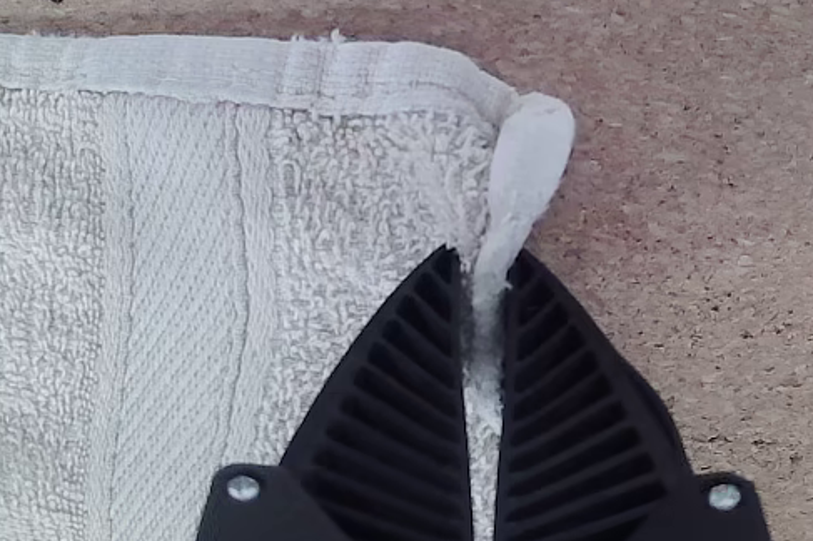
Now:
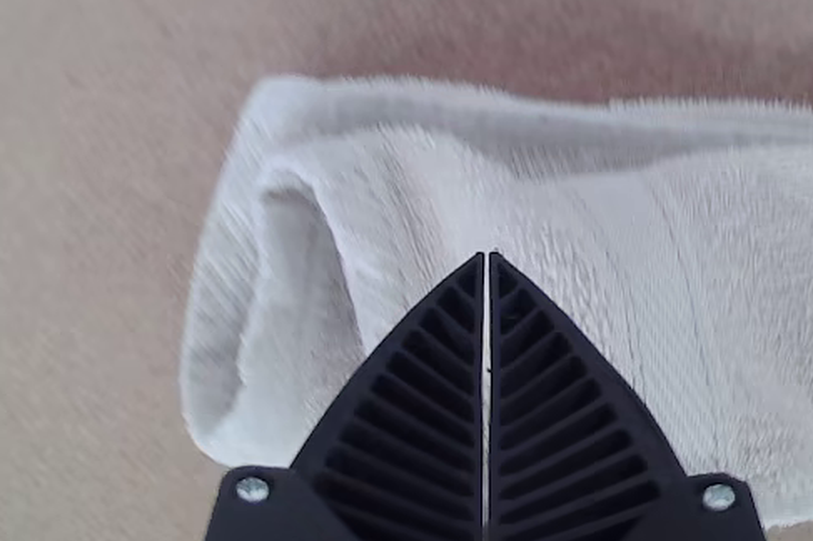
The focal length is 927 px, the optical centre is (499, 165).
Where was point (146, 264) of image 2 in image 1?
out of view
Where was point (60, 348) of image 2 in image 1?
out of view
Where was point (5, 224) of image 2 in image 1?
out of view
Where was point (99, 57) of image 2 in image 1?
out of view
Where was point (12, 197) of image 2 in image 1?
out of view
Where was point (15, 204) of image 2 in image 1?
out of view
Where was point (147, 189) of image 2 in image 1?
out of view
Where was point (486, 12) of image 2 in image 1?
out of view
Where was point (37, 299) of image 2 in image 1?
out of view
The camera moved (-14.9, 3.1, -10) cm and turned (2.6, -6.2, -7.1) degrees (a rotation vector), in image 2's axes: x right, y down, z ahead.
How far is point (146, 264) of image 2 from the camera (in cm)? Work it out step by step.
Same point in image 1: out of view, so can't triangulate
Estimated depth ~ 25.6 cm
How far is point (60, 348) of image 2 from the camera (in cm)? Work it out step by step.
Same point in image 1: out of view, so can't triangulate
Estimated depth ~ 25.8 cm
